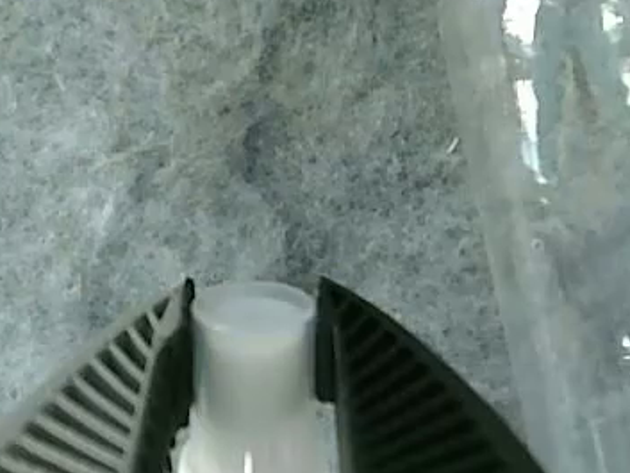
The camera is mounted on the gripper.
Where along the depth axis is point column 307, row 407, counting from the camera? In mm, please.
128
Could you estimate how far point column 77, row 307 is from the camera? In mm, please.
159
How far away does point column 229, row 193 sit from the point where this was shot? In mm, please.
154
